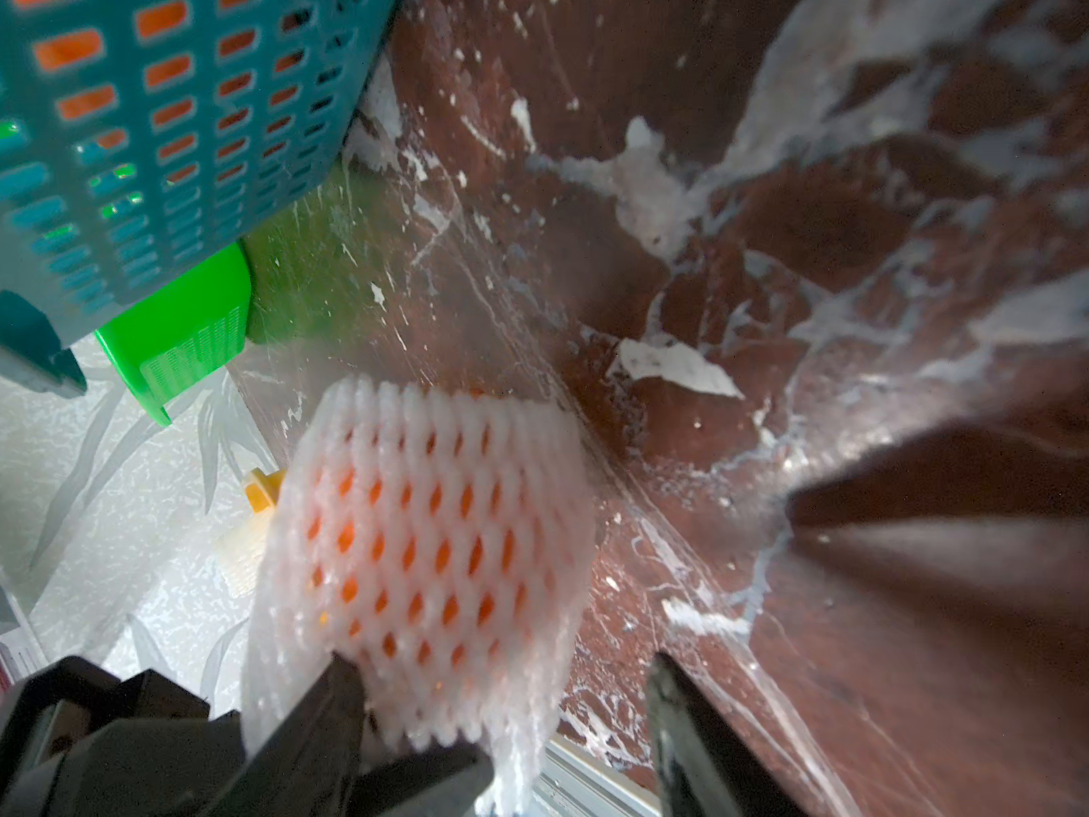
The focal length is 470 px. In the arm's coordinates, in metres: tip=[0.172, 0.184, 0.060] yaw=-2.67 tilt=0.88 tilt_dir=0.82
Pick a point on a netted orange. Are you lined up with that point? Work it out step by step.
Netted orange: at (439, 554)
Where the gripper would land if lowered straight down: (522, 649)
Offset right in the picture: about -0.019 m
Offset up in the picture: about 0.018 m
Picture right, in the arm's axes = (cos(yaw), sin(yaw)) = (cos(-2.67), sin(-2.67)) = (-0.891, -0.454)
Picture up, in the arm's axes = (-sin(yaw), cos(yaw)) = (0.454, -0.891)
Move = offset right * picture right + offset up * picture up = -0.019 * (-0.891, -0.454) + 0.018 * (0.454, -0.891) = (0.025, -0.007) m
New position = tip + move = (0.172, 0.184) + (0.025, -0.007) = (0.197, 0.177) m
Distance to move = sqrt(0.025^2 + (-0.007)^2) = 0.026 m
Lined up (within 0.02 m)? 0.026 >= 0.02, so no
